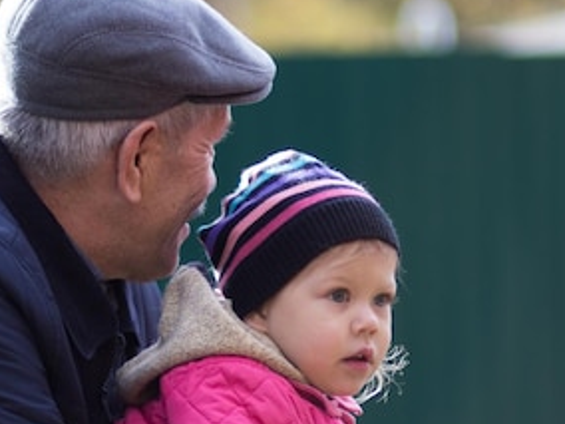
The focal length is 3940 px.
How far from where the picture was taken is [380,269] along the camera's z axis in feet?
16.7

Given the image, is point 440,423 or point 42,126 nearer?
point 42,126

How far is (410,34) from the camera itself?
165 ft

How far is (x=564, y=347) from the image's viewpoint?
471 inches

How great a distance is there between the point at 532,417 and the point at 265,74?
22.3 ft

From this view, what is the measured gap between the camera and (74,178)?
5085mm

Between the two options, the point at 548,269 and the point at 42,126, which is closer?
the point at 42,126

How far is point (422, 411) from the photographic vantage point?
11.9 metres

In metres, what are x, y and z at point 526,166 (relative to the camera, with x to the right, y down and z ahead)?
(0.74, -0.14, 12.01)

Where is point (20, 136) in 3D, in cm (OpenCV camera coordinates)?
(-34, -10, 510)

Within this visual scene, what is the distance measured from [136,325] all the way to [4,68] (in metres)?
0.66

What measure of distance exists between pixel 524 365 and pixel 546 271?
29cm

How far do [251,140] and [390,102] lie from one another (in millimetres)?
483

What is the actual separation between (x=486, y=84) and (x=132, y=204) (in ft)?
22.7

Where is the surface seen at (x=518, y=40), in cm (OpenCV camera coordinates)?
(195, -142, 3263)

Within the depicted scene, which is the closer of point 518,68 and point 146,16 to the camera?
point 146,16

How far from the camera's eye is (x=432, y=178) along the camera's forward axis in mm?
11975

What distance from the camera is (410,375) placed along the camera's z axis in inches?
467

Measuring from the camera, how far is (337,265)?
16.5ft

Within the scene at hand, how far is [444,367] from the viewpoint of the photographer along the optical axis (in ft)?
39.3

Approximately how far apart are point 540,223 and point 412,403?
668 millimetres
